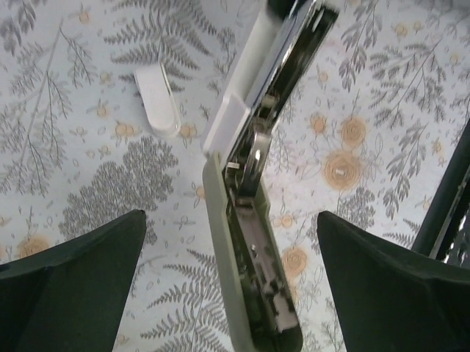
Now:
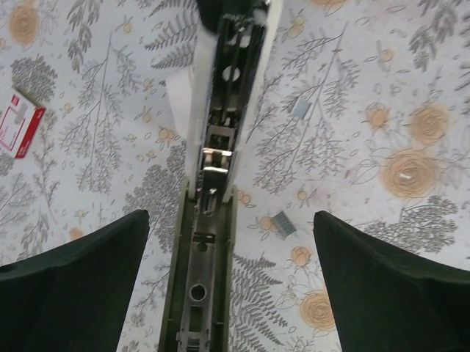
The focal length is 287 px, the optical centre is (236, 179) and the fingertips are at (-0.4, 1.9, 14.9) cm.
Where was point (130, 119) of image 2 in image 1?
[80, 111]
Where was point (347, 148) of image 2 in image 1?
[296, 148]
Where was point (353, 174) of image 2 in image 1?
[301, 171]
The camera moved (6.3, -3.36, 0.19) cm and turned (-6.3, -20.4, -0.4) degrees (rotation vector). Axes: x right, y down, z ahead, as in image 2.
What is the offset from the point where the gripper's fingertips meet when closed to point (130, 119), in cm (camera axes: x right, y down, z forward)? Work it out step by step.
In image 1: (80, 111)
Lens distortion: small
Corrected for the turn = (80, 111) rotated by (6.3, 20.4, 0.4) degrees = (193, 86)
Shift in x = 193 - 130 = 63 px
Pixels from centre = 193 - 236 = -43 px
Depth = (focal length * move right - pixels from centre * move ahead) / shift = (287 * 6.3 - (-43) * 0.19) / 63 = (1808.1 - (-8.17)) / 63 = 1816.27 / 63 = 28.8 cm
Right of the camera: about -10.8 cm
Down from the camera: about -6.2 cm
Offset = (right, down, depth) - fingertips = (-10.8, -6.2, 28.8) - (-0.4, 1.9, 14.9) = (-10.4, -8.1, 13.9) cm
If I closed now, would that point be between the fingertips? no
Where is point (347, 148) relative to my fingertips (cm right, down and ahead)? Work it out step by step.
In image 1: (296, 148)
Lens distortion: small
Corrected for the turn = (296, 148) rotated by (6.3, 20.4, 0.4) degrees = (420, 108)
Shift in x = 420 - 347 = 73 px
Pixels from centre = 420 - 236 = 184 px
Depth = (focal length * move right - pixels from centre * move ahead) / shift = (287 * 6.3 - 184 * 0.19) / 73 = (1808.1 - 34.96) / 73 = 1773.14 / 73 = 24.3 cm
Right of the camera = (x - centre x) * depth / focal length = (347 - 236) * 24.3 / 287 = 9.4 cm
Down from the camera = (y - centre y) * depth / focal length = (148 - 179) * 24.3 / 287 = -2.6 cm
Offset = (right, down, depth) - fingertips = (9.4, -2.6, 24.3) - (-0.4, 1.9, 14.9) = (9.8, -4.5, 9.4) cm
If I closed now, would that point be between the fingertips? no
